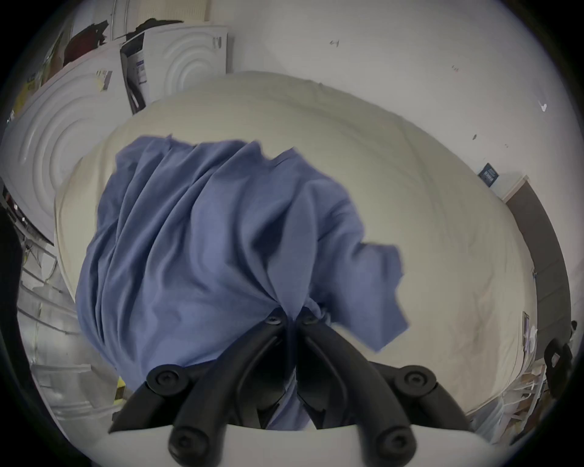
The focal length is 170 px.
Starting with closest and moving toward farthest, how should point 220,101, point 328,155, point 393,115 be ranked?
point 328,155, point 220,101, point 393,115

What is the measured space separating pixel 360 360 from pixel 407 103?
1.17 m

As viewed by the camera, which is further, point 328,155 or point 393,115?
point 393,115

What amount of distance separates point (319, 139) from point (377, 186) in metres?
0.15

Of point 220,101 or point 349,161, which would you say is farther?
point 220,101

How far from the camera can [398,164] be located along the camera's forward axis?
0.33m

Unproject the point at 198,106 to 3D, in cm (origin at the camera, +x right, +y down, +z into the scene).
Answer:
(-27.1, -37.1, 36.2)

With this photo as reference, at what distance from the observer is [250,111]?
353 millimetres

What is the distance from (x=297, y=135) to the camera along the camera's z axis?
309 millimetres

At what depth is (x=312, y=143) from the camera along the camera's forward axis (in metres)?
0.30

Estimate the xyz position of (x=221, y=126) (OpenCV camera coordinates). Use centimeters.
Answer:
(-15.1, -23.1, 30.3)

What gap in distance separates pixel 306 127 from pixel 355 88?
2.545 ft

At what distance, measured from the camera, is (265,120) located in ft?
1.08

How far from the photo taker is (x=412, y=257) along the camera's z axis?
205mm

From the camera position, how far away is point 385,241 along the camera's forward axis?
21.1 centimetres

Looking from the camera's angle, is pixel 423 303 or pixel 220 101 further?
pixel 220 101

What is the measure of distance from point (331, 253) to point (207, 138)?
308 mm

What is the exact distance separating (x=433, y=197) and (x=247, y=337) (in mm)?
416

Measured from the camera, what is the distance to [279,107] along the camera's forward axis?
384 mm

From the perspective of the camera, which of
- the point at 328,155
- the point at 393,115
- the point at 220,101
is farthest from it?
the point at 393,115

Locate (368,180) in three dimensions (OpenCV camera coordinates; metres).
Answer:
(0.132, -0.092, 0.270)

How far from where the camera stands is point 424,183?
31.1 centimetres

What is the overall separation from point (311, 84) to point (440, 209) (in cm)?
83.3
